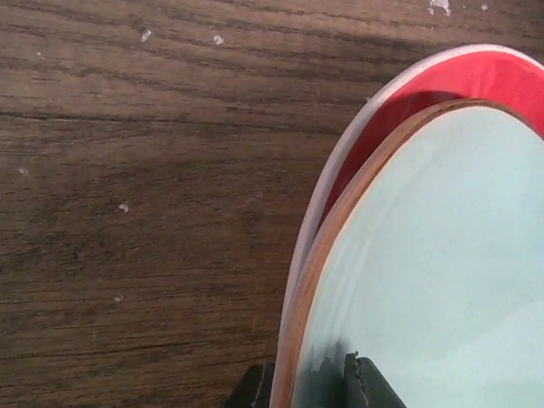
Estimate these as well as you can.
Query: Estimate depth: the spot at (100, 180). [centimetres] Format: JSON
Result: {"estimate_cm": 14.6}
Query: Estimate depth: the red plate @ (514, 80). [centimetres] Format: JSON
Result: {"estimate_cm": 15.1}
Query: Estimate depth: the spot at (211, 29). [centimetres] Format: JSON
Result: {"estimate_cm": 17.0}
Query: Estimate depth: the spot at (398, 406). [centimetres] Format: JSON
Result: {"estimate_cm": 6.4}
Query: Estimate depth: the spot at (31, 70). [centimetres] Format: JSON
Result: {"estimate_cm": 14.6}
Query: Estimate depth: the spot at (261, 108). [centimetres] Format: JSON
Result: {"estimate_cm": 17.1}
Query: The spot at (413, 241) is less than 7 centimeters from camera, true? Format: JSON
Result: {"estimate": false}
